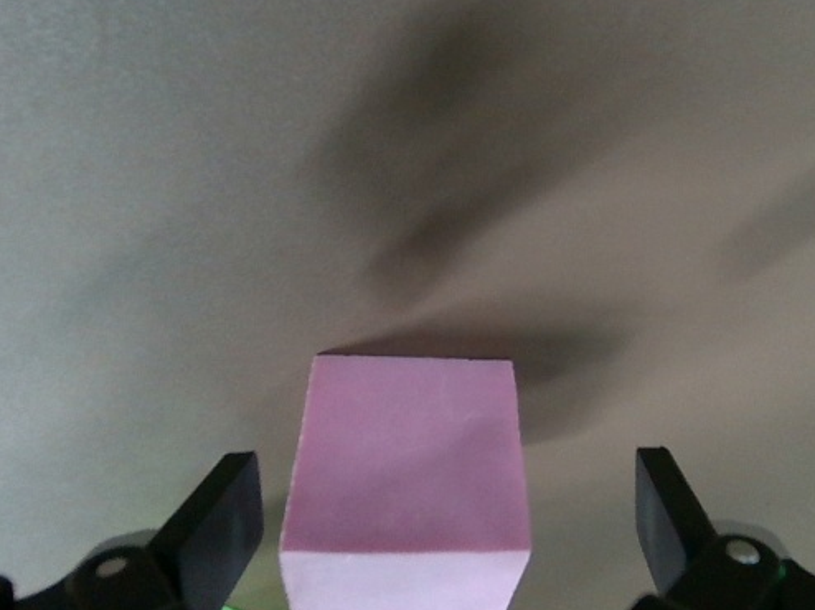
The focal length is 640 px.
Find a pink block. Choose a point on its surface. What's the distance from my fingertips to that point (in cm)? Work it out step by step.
Where the fingertips would meet: pixel (450, 457), depth ≈ 16.4 cm
Pink block: pixel (406, 526), depth ≈ 16.1 cm
Forward = object depth - fingertip depth = 16.1 - 16.4 = -0.3 cm
Right of the fingertips ≈ -1.1 cm
Down from the fingertips ≈ 1.7 cm
Straight-line distance = sqrt(forward^2 + right^2 + down^2) = sqrt((-0.3)^2 + (-1.1)^2 + 1.7^2) = 2.0 cm
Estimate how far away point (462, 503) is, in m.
0.167
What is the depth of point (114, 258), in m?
0.162
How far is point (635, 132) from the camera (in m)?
0.150
